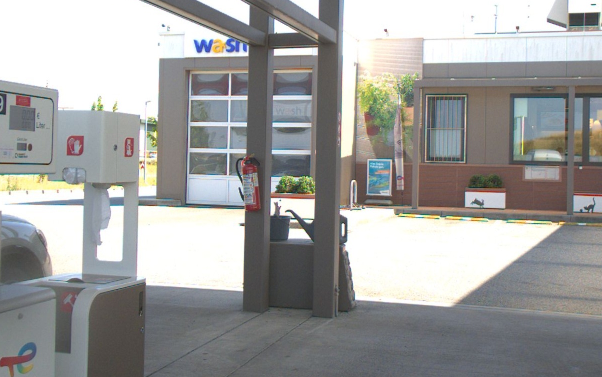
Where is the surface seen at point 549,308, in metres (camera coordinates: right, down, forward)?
(2.53, 1.15, 8.28)

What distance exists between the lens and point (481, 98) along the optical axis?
21.3 meters

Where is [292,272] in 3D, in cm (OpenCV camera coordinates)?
(-8, 78, 796)

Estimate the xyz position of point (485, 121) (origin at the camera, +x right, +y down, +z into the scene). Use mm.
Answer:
(4861, -1686, 21223)

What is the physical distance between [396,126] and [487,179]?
9.05ft

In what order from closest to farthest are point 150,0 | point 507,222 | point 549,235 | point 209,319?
1. point 150,0
2. point 209,319
3. point 549,235
4. point 507,222

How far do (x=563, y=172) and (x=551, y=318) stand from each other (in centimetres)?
1389

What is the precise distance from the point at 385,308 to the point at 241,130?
57.0 feet

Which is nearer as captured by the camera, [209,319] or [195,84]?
[209,319]

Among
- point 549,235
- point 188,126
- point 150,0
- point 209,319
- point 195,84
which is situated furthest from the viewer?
point 195,84

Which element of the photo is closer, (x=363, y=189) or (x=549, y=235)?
(x=549, y=235)

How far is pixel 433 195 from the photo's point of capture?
21.6 metres

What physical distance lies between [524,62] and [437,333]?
50.5ft

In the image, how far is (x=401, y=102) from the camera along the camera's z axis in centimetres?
2162

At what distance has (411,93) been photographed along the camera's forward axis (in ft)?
71.3

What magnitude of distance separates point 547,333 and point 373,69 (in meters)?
15.7

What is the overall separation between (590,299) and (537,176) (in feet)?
40.7

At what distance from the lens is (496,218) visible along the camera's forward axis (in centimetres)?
1927

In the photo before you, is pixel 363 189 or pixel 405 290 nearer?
pixel 405 290

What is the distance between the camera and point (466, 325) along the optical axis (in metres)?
7.27

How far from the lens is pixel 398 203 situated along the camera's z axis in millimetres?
21913

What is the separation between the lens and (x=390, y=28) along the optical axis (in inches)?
858

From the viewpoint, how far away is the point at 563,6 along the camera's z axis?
908 inches
